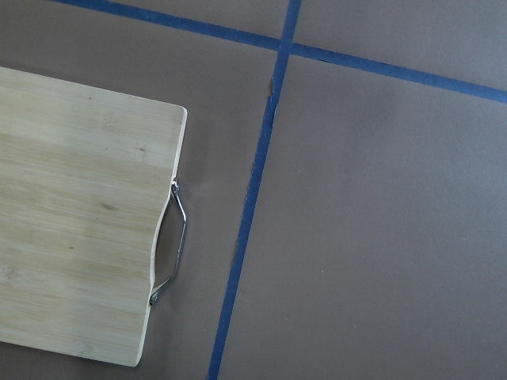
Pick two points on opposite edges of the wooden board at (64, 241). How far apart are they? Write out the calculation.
True size ≈ 24.2 cm
Edges: (44, 349), (94, 88)
Size in pixels = √((94 − 44)² + (349 − 88)²) = 266 px
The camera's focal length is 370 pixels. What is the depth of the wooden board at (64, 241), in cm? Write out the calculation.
Distance from the camera = focal length × true size / size in pixels = 370 × 24.2 / 266 = 33.7 cm
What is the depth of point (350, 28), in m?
0.33
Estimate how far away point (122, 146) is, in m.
0.32
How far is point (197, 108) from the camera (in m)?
0.33
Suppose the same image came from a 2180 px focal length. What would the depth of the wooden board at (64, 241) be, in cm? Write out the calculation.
Distance from the camera = focal length × true size / size in pixels = 2180 × 24.2 / 266 = 198.3 cm
